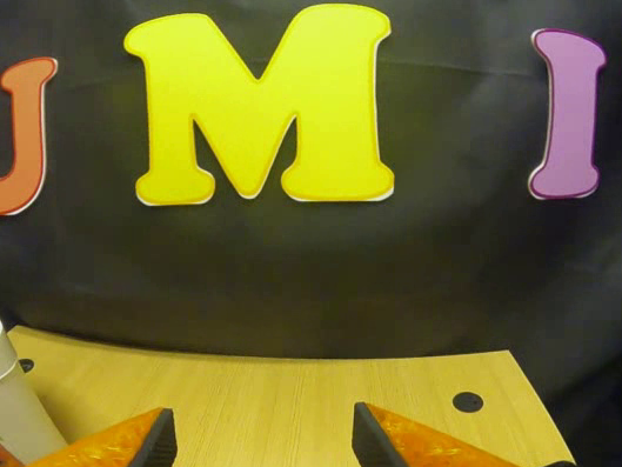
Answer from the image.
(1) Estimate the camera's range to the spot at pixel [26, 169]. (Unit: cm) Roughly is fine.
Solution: Roughly 50 cm.
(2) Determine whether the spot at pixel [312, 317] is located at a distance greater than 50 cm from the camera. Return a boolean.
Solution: True
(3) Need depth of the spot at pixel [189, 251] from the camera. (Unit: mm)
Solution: Roughly 546 mm.
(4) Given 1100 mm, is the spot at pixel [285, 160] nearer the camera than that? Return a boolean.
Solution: True
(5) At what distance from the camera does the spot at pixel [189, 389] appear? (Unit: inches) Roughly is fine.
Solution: Roughly 22 in.
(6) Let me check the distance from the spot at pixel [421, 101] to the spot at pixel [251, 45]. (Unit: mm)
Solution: Roughly 241 mm.
